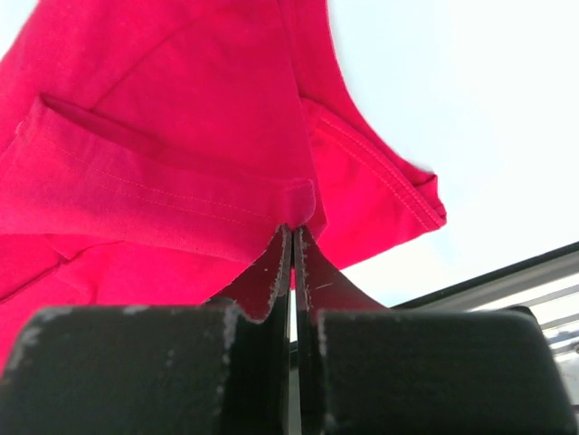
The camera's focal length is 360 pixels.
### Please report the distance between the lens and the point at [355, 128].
About 21.9 centimeters.

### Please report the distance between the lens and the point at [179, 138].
About 21.0 centimeters.

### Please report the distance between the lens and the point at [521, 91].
About 21.9 centimeters.

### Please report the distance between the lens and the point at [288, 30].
About 19.4 centimeters.

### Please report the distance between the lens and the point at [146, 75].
About 19.8 centimeters.

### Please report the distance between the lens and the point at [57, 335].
About 3.5 centimeters.

